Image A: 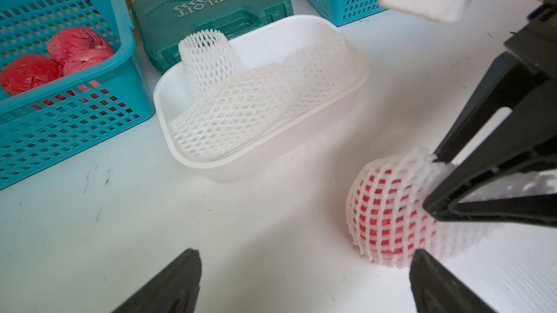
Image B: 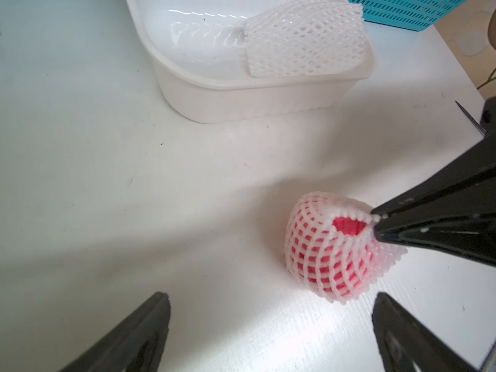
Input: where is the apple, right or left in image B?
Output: right
